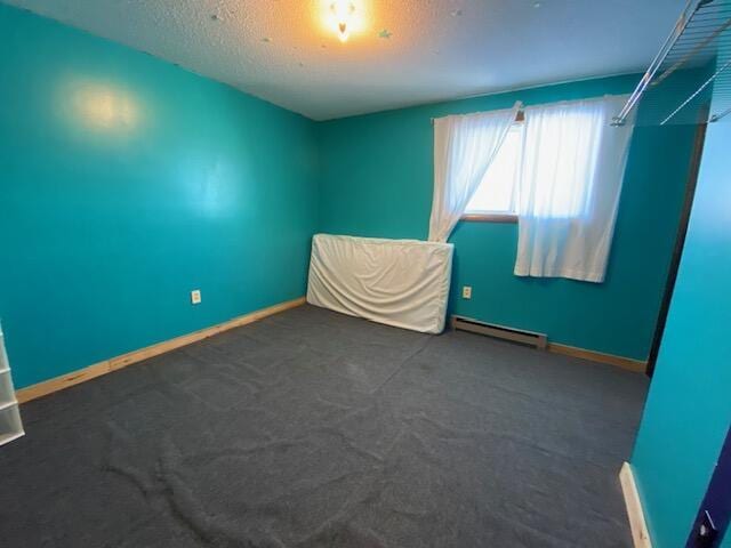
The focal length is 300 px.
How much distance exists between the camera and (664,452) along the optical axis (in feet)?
3.22

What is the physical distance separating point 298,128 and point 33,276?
8.29 ft

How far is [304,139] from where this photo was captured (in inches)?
133

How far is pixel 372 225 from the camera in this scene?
11.0 feet

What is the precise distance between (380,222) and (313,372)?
180 cm

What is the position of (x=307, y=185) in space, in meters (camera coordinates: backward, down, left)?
(-3.51, -1.02, 0.67)

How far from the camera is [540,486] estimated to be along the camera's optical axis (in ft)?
4.10

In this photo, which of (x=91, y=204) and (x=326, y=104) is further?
(x=326, y=104)

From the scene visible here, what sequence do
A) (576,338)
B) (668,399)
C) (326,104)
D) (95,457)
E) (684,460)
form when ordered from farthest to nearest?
(326,104) → (576,338) → (95,457) → (668,399) → (684,460)

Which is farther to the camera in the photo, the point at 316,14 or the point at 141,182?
the point at 141,182

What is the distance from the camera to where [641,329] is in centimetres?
225

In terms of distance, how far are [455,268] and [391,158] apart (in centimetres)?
130

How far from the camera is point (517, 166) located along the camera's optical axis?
2.53 meters

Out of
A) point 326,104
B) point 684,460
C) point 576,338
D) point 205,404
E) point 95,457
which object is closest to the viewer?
point 684,460

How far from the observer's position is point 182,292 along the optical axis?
2441 mm

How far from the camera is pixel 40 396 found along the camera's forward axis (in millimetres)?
1738

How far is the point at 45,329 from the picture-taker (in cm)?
176

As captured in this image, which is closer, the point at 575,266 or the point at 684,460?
the point at 684,460

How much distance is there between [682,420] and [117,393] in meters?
2.58

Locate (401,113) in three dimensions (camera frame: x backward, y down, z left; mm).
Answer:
(-2992, -1583, -355)

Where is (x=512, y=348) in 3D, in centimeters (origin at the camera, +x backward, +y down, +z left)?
(-256, 63, -124)

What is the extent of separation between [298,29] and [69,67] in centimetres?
133

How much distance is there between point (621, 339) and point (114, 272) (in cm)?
368
